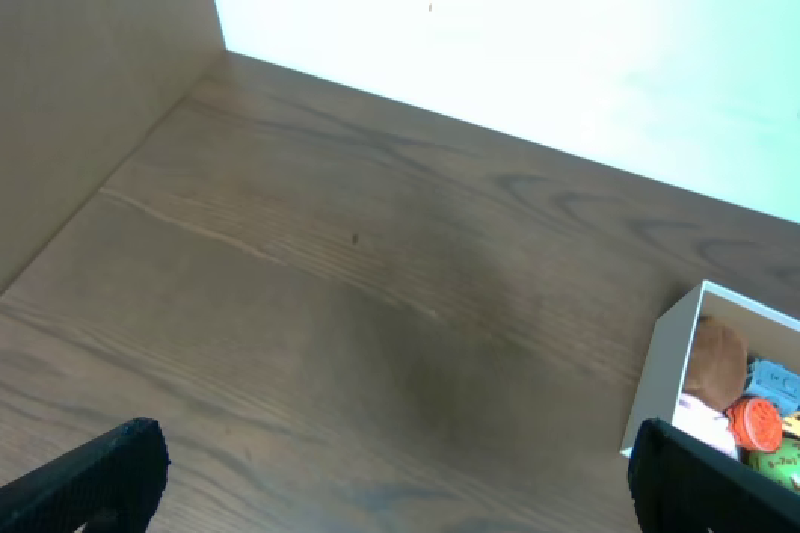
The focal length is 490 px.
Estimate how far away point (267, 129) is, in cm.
75.2
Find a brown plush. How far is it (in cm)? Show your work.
Location: (720, 349)
Endpoints: (709, 405), (727, 326)
Size in the image = √((727 − 709)² + (405 − 326)²) = 81 px
True size ≈ 8.6 cm
Distance from the camera = focal length × true size ÷ size in the image = 490 × 8.6 ÷ 81 = 52.0 cm
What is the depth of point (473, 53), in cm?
67.6
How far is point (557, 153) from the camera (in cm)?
75.5
